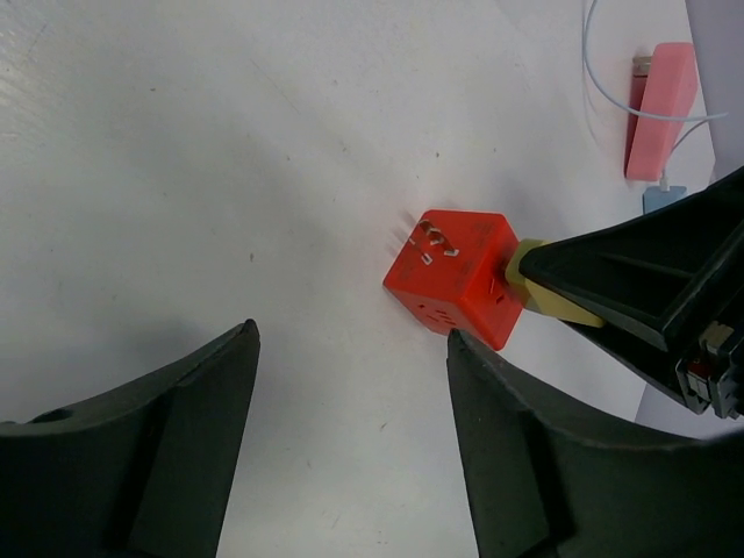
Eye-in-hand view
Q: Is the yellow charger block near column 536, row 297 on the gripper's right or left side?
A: right
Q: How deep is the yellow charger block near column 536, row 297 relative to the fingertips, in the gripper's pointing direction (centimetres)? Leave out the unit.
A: 6.1
